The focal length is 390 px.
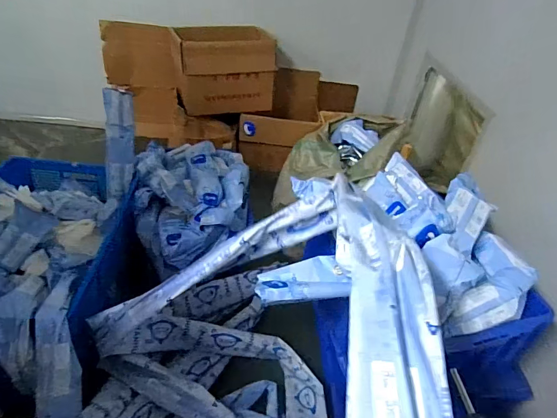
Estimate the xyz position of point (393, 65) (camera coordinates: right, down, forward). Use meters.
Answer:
(0.731, -0.915, 2.485)

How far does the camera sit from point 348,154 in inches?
65.80

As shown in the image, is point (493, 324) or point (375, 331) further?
point (493, 324)

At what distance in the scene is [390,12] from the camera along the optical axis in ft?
7.817

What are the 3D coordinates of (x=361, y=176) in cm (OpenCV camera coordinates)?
(32.9, -12.8, 154.3)

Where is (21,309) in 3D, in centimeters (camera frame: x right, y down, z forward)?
(-71.2, 28.0, 108.0)

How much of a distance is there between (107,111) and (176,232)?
0.531 m

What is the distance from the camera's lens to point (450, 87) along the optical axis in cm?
225.1

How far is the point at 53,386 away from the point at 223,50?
1831 mm

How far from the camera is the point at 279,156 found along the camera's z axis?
7.808 ft

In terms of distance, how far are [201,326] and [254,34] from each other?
63.62 inches

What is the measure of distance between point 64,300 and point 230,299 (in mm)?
706

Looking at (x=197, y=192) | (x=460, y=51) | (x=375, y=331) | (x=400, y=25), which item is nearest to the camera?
(x=375, y=331)

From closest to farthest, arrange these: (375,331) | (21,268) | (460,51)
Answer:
(375,331) → (21,268) → (460,51)

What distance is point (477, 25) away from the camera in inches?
78.04

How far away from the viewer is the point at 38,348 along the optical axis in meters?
1.064

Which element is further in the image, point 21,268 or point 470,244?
point 21,268

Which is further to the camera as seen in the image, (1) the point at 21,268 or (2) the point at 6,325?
(1) the point at 21,268

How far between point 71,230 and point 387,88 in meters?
2.074

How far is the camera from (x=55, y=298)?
43.36 inches

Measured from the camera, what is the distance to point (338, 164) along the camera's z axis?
1662mm

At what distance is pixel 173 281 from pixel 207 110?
159.3cm

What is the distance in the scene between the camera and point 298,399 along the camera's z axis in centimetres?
133.8
